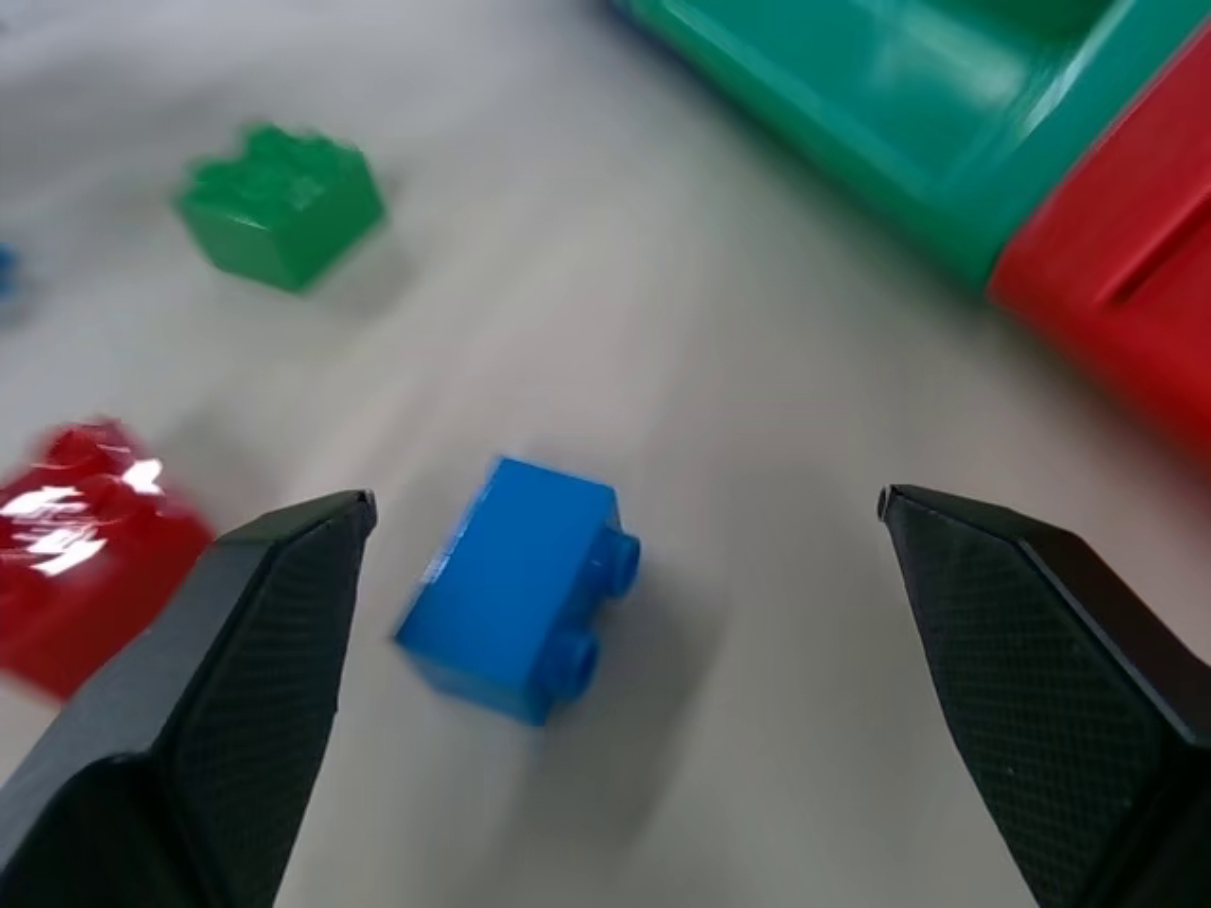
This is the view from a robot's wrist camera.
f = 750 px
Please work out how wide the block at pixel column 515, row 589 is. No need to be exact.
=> Edge to edge, the block at pixel column 515, row 589 spans 1 in.
